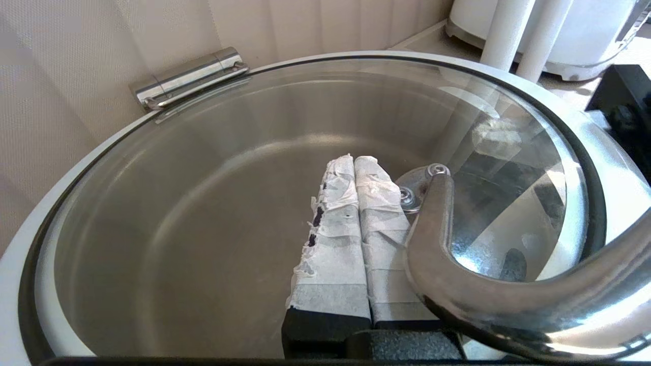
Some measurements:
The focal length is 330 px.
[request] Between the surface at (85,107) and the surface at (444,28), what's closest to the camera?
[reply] The surface at (85,107)
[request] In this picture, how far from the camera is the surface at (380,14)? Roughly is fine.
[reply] 0.50 m
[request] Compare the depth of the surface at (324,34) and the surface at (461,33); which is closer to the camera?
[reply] The surface at (324,34)
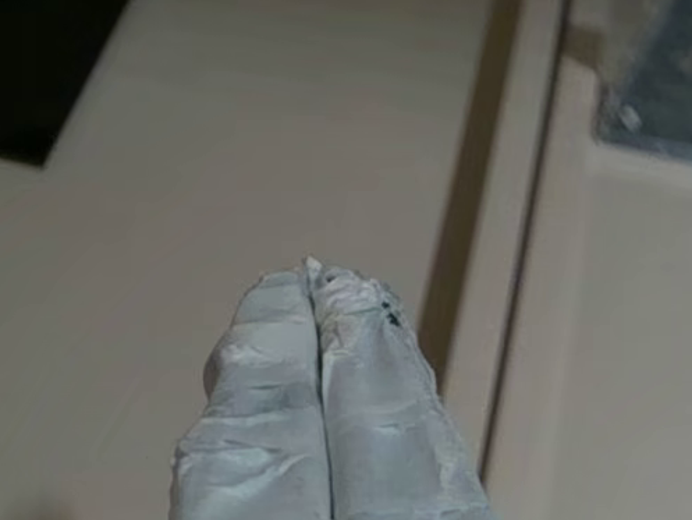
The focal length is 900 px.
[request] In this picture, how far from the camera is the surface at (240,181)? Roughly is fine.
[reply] 0.35 m
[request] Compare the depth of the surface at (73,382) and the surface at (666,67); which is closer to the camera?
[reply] The surface at (73,382)
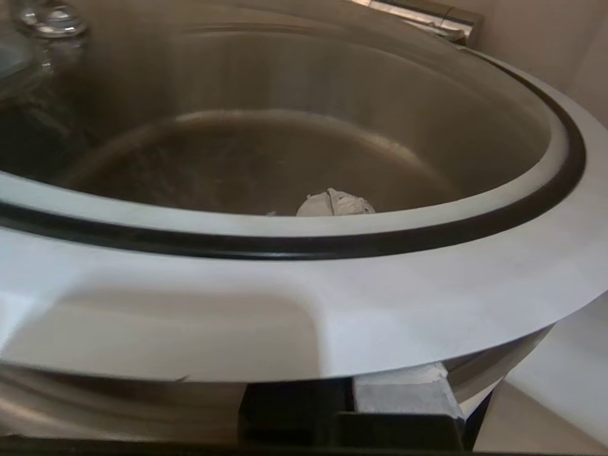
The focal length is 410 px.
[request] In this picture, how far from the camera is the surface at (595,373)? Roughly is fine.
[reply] 0.15 m
